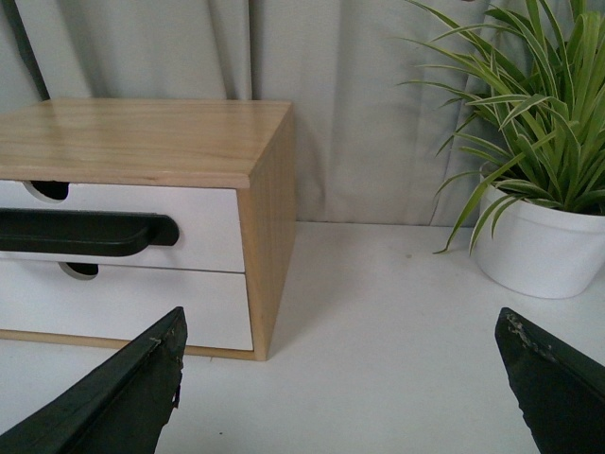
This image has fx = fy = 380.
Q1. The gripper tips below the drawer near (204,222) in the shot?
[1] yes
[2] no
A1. [1]

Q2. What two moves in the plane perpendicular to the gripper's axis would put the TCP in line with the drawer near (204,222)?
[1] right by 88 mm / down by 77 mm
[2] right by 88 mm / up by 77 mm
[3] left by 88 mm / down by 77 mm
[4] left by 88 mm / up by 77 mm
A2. [3]

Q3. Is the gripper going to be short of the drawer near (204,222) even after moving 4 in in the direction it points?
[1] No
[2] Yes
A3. [2]

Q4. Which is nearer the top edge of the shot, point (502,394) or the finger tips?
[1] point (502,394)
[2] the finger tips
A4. [2]

